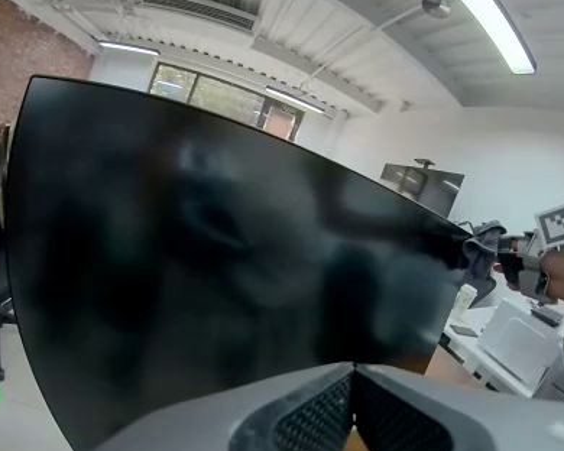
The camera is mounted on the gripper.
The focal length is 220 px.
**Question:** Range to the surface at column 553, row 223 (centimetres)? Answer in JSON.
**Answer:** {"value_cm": 17.2}

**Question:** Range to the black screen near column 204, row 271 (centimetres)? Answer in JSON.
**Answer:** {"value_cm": 17.3}

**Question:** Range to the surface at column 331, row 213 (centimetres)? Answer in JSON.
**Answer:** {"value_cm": 19.8}

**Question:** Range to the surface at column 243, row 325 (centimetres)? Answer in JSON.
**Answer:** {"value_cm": 19.0}

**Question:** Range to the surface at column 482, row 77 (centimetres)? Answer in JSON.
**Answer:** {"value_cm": 148.1}

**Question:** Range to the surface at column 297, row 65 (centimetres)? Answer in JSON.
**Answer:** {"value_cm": 316.3}

